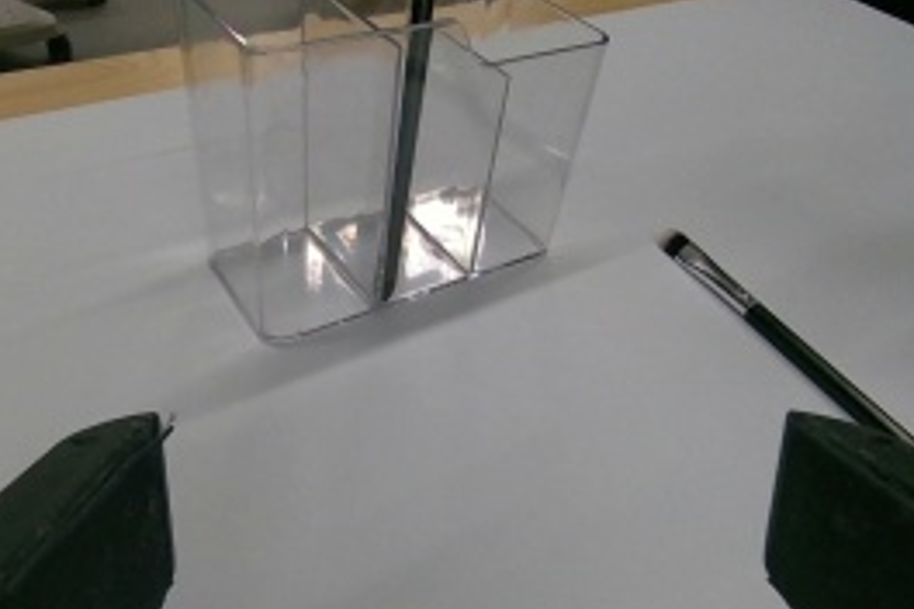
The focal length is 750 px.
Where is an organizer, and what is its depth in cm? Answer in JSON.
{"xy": [389, 126], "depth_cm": 21.9}
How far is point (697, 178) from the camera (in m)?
0.359
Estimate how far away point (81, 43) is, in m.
1.766
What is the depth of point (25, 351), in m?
0.250
